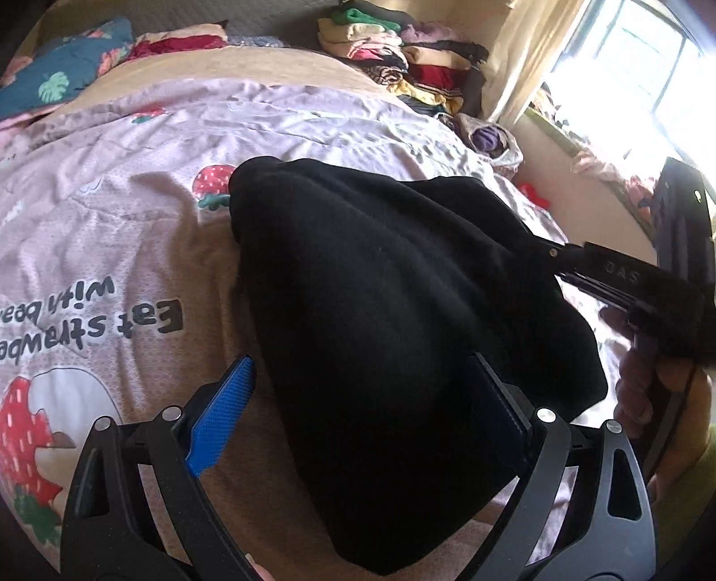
The z-distance from the camera to the spot at pixel column 358, row 482 is 0.086 meters.
The estimated depth of the spot at pixel column 455, row 98 from the camera is 1.356 meters.
Looking through the camera, the spot at pixel column 262, row 457 is about 0.110 meters away.
The camera is separated from the spot at pixel column 551, row 114 by 1.227 meters.
The spot at pixel column 340, row 199 has a depth from the camera of 0.162 meters.
Ranking the spot at pixel column 419, row 482 and the spot at pixel column 301, row 219 by depth, the farther comes out as the spot at pixel column 301, row 219.
The spot at pixel column 262, row 457 and the spot at pixel column 551, row 114 are 2.132 meters apart.
